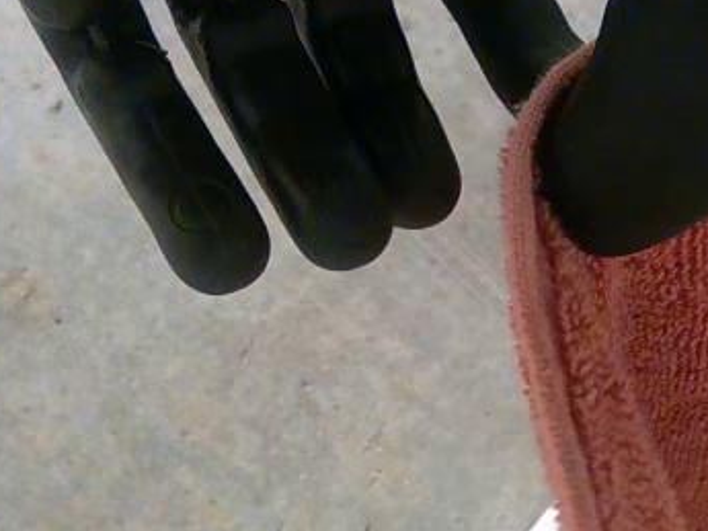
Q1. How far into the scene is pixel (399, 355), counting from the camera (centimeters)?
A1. 63.3

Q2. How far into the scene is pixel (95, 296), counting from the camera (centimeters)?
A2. 60.9

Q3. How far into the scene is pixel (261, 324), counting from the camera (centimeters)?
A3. 62.2

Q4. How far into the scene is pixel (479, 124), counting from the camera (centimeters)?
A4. 66.5

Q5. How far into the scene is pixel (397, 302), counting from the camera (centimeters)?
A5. 63.8

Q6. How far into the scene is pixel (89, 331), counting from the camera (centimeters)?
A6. 60.5

